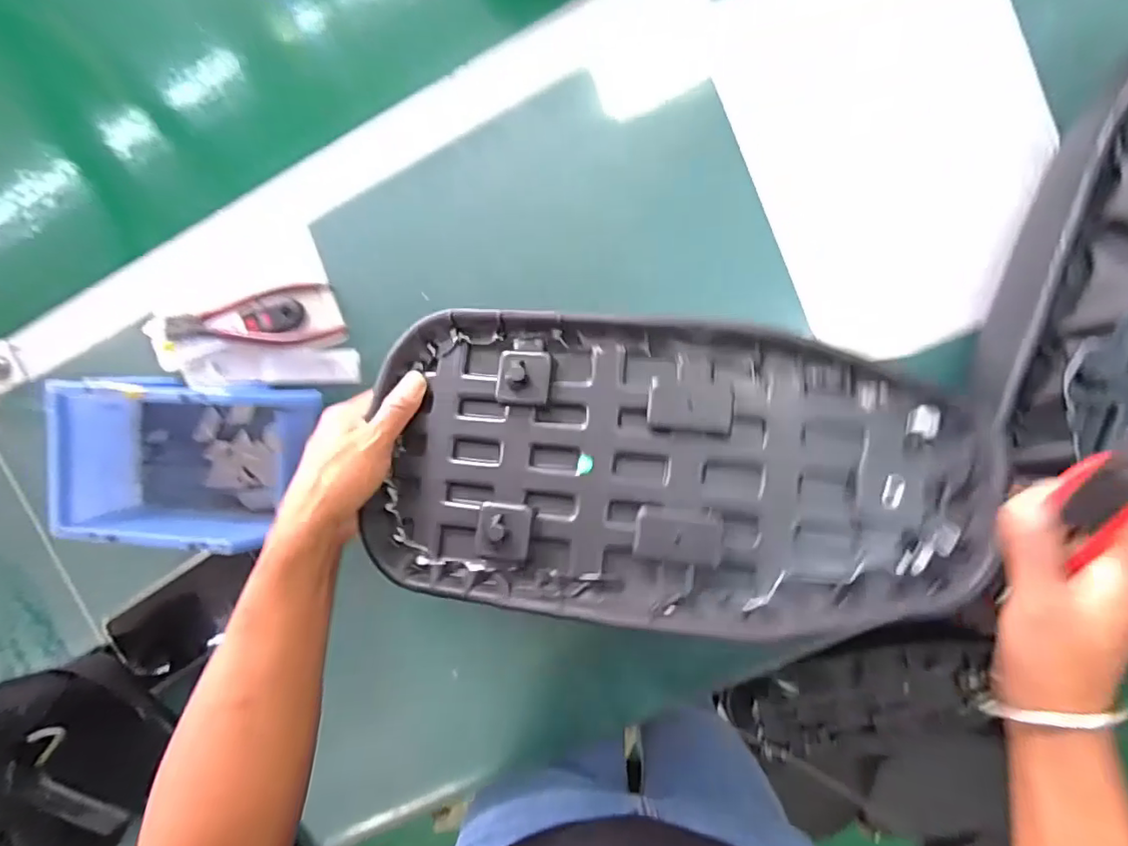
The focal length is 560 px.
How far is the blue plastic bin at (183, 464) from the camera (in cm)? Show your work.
Edges: (43, 398), (317, 421)
Physical size ~ 21.7 cm
Size in the image = sqrt((317 - 43)**2 + (421 - 398)**2) = 275 px
Depth = focal length * physical size / size in the image = 560 * 21.7 / 275 = 44.2 cm
